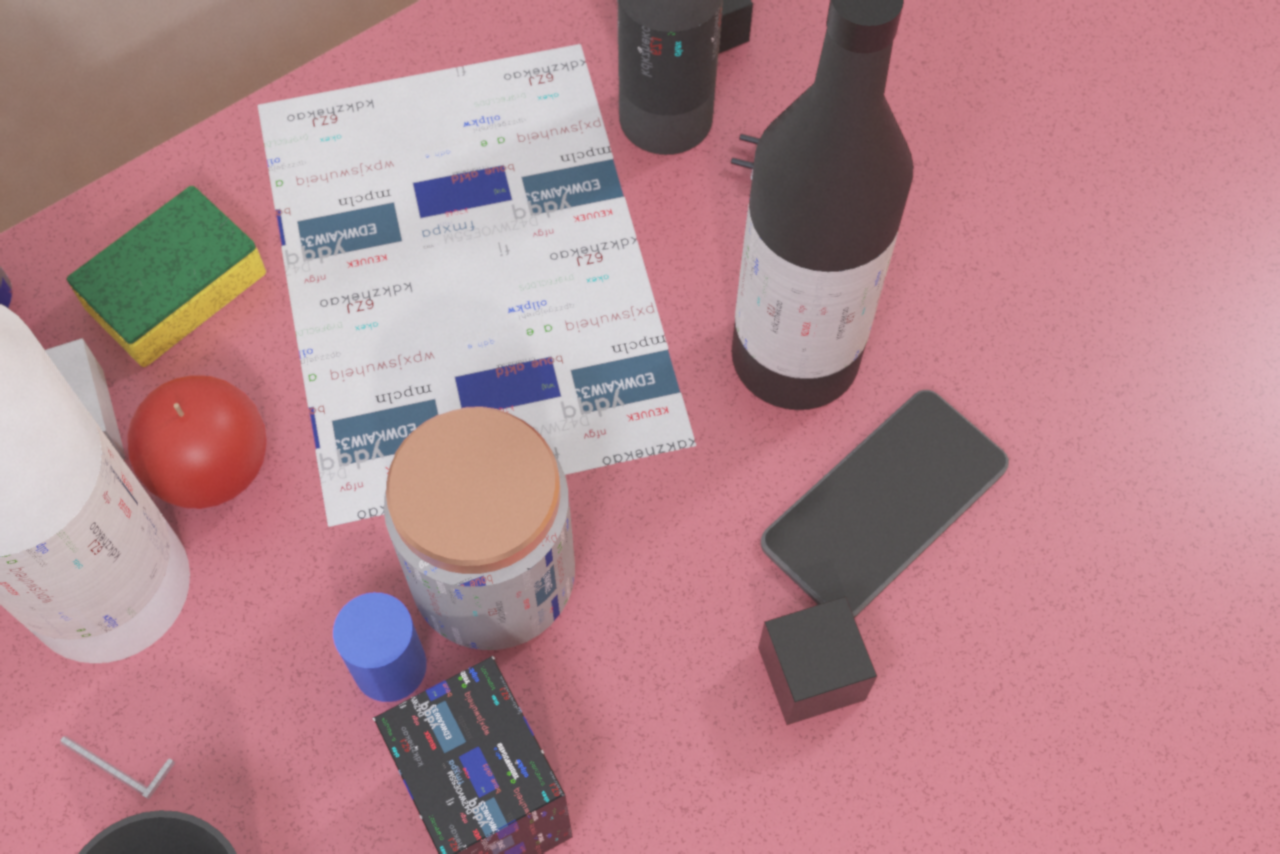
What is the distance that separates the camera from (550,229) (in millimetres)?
931

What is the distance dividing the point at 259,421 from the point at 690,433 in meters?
0.239

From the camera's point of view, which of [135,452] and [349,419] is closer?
[135,452]

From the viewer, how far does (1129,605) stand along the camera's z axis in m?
0.827

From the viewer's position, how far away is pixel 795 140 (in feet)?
2.277

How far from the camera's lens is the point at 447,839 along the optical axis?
0.674 metres

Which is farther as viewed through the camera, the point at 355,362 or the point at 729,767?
the point at 355,362

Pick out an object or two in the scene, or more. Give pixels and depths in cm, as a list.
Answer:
- sponge (167, 275): 87.6 cm
- cylinder (380, 647): 75.2 cm

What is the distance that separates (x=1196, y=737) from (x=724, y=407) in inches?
12.13

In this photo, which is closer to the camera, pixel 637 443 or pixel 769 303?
pixel 769 303

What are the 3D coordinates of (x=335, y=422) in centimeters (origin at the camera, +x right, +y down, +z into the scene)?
(-17.4, -0.3, 87.3)

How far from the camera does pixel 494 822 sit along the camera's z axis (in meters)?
0.677

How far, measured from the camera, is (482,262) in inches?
36.23

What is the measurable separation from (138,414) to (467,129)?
0.934 feet

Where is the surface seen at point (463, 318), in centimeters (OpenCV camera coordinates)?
(-10.4, -6.4, 90.3)

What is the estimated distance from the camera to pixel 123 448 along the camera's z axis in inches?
34.06

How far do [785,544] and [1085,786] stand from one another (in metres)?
0.198

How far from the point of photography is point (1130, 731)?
797 millimetres
